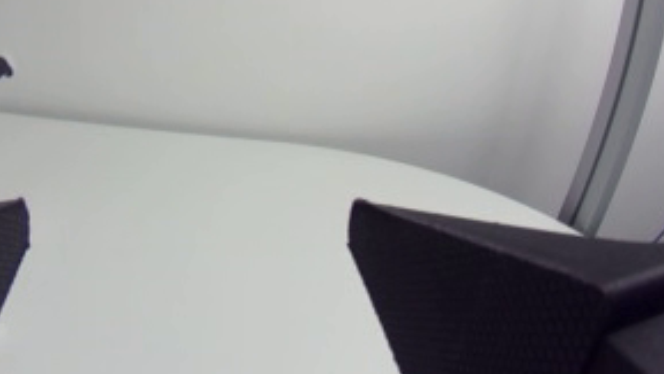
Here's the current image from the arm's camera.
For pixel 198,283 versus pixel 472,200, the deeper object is pixel 472,200.
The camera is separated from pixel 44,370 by 0.340 m.
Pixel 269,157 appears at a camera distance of 0.743 m.
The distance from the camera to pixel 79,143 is 0.657 m.
